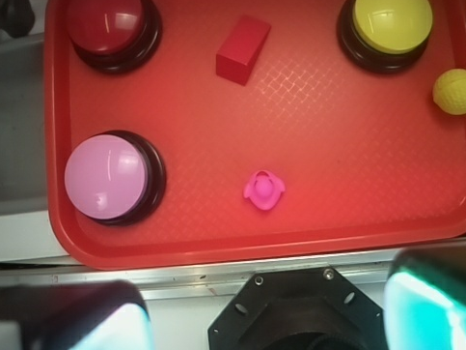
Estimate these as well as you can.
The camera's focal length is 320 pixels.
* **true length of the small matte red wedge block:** 6.1cm
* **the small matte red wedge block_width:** 3.0cm
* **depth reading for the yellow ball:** 25.5cm
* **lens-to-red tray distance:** 28.8cm
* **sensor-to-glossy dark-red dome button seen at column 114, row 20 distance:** 26.1cm
